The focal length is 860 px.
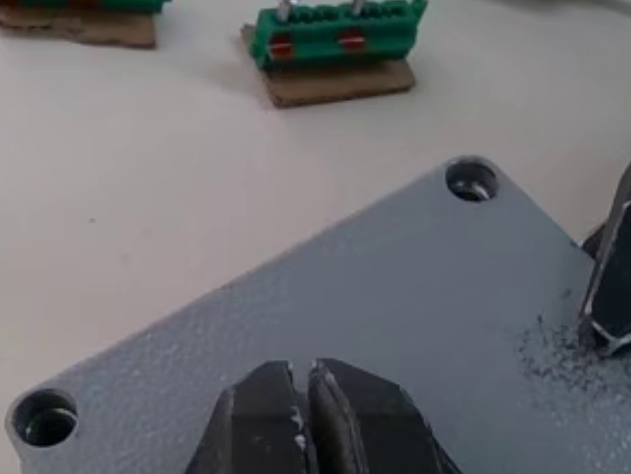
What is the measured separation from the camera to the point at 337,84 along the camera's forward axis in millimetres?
235

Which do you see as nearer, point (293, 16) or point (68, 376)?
point (68, 376)

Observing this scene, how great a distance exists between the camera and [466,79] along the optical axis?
0.258 metres

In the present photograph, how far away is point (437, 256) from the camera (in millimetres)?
121

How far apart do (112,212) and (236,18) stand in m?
0.079

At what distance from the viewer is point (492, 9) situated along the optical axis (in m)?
0.283

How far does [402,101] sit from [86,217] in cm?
9.8

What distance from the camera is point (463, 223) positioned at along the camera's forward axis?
0.125 m

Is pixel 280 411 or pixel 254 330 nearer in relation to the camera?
pixel 280 411

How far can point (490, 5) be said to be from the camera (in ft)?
0.932

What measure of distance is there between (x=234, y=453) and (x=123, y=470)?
2.9cm

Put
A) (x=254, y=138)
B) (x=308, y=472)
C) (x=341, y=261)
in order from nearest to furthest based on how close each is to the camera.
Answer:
(x=308, y=472), (x=341, y=261), (x=254, y=138)

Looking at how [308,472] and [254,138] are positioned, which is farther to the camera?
[254,138]

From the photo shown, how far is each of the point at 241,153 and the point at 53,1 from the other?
0.063 metres

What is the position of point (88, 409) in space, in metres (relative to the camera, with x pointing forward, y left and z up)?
(0.101, 0.028, -0.021)

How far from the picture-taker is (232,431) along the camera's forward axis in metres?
0.077

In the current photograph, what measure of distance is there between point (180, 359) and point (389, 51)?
5.89 inches

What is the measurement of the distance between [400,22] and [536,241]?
0.125m

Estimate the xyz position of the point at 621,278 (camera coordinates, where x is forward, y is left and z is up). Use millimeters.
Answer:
(119, -40, -6)

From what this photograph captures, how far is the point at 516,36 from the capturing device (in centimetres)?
27.9

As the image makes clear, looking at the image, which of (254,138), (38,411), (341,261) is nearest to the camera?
(38,411)

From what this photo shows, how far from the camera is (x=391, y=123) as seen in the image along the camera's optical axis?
0.237 meters

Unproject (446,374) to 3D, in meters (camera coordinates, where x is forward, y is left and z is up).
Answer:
(0.110, -0.016, -0.018)
